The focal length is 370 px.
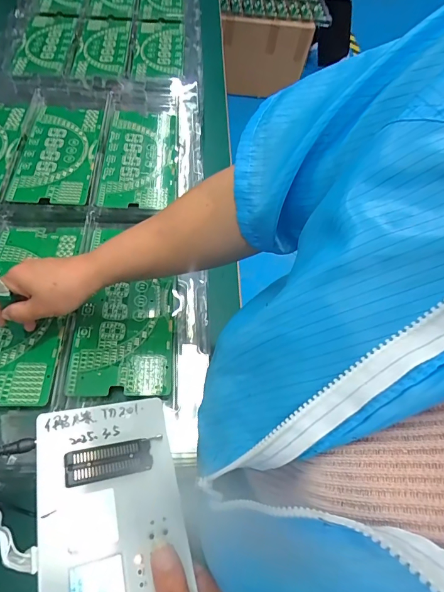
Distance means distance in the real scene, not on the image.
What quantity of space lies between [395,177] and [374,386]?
0.100 metres

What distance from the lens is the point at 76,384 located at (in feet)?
1.302

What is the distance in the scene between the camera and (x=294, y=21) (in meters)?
1.589

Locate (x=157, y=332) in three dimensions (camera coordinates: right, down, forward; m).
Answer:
(-0.079, 0.044, 0.446)

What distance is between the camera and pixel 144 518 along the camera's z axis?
0.291m

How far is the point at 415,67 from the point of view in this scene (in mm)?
206

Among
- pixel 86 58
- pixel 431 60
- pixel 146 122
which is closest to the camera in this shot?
pixel 431 60

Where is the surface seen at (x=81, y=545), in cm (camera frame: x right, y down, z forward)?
(-10.0, 17.8, 26.5)

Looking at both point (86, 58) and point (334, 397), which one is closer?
point (334, 397)

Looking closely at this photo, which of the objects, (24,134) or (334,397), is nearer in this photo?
(334,397)

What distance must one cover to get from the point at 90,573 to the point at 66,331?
9.66 inches

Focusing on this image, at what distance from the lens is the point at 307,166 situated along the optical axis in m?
0.286

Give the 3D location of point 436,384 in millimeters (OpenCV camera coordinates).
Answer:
(90, 37, 162)

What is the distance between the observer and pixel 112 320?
443mm

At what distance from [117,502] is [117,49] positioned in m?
0.858

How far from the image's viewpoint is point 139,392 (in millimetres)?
403

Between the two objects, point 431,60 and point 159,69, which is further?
point 159,69

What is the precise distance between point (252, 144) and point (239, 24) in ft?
5.253

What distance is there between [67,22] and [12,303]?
0.765 meters

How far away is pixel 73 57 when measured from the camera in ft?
2.468

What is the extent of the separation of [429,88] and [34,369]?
423mm

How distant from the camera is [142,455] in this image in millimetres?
309

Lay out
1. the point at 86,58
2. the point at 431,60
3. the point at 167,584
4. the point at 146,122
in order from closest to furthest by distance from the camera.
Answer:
the point at 431,60 → the point at 167,584 → the point at 146,122 → the point at 86,58
